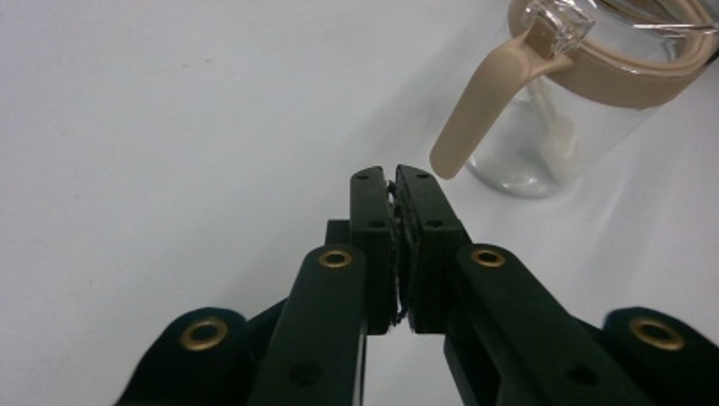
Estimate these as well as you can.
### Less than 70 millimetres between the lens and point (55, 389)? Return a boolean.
false

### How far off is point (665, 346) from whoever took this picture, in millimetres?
53 millimetres

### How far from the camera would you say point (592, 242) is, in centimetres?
21.2 centimetres

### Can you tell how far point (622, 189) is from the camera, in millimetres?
235 millimetres

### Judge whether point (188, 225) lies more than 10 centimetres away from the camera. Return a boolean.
true

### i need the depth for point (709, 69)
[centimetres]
31.5 centimetres

